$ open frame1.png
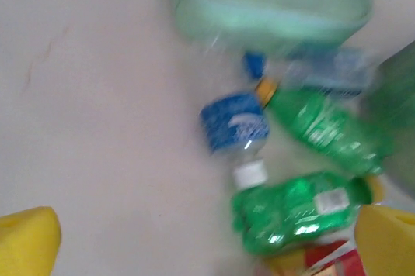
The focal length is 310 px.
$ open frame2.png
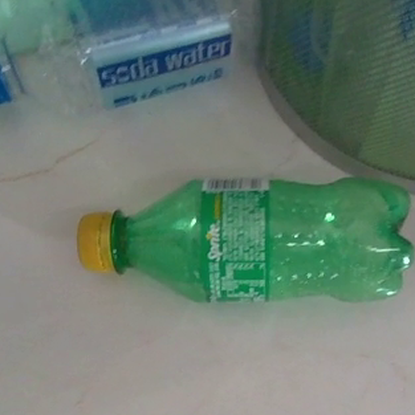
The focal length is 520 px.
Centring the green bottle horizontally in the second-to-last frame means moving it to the left.
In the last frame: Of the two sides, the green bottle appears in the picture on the right.
